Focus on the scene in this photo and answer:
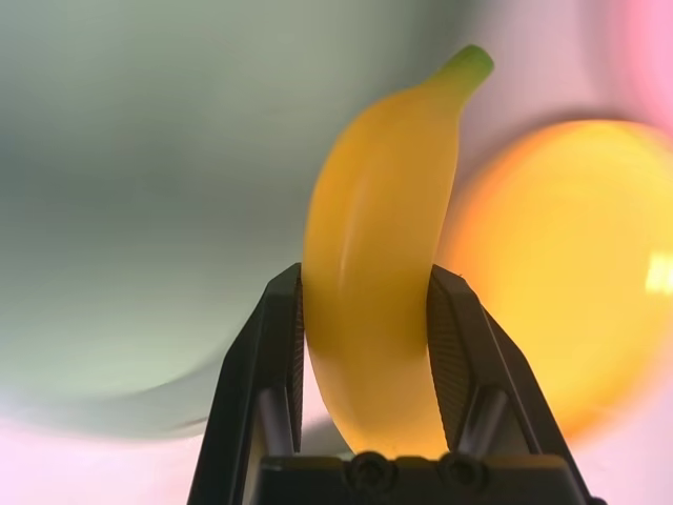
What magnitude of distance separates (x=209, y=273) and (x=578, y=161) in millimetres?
179

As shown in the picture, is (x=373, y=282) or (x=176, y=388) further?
(x=176, y=388)

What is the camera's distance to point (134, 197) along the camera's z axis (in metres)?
0.158

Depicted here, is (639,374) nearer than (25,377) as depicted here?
No

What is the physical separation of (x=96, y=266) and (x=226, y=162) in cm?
6.5

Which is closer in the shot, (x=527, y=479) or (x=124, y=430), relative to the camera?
(x=527, y=479)

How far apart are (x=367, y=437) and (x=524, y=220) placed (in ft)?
0.433

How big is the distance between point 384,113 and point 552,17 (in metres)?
0.130

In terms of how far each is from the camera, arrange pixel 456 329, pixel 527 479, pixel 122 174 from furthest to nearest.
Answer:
pixel 122 174 → pixel 456 329 → pixel 527 479

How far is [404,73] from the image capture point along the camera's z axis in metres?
0.172

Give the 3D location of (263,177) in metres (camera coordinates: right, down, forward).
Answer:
(-0.027, -0.030, 0.168)

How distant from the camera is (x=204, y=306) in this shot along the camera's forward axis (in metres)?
0.175

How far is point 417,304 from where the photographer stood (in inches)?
4.65

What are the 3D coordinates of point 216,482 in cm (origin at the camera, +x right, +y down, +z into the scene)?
(-1.8, 3.7, 6.6)

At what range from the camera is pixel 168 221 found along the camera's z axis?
0.536 feet

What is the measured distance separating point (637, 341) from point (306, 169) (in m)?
0.219

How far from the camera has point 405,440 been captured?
0.126 m

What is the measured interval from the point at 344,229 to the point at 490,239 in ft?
0.380

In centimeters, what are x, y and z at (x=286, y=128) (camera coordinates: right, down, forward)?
(-1.8, -4.9, 16.6)

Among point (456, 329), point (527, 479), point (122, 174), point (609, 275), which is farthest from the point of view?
point (609, 275)

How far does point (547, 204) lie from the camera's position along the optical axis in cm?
19.9

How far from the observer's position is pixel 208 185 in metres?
0.164

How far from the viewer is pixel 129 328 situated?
170mm
